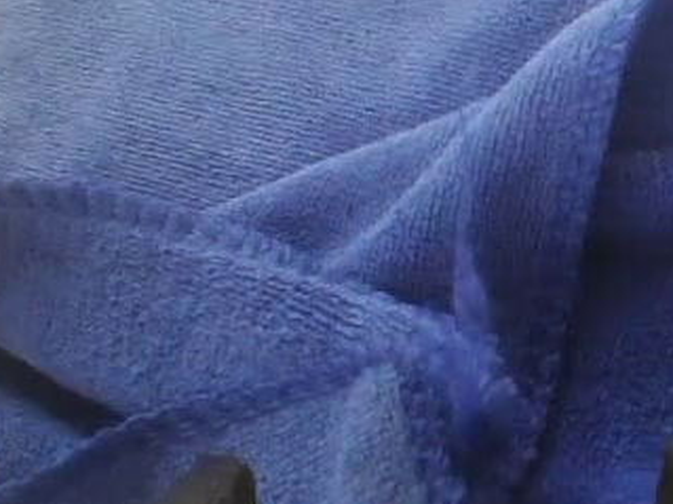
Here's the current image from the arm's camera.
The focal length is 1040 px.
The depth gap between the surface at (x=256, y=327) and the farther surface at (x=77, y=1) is 5 cm.
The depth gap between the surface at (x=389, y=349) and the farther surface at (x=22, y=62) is 7 cm.
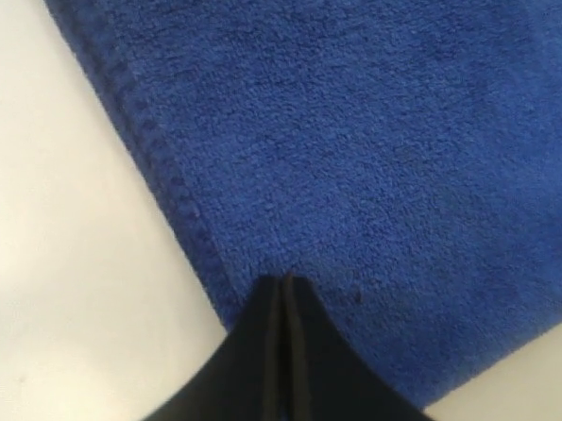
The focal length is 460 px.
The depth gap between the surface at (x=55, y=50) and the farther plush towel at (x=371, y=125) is 3 cm.
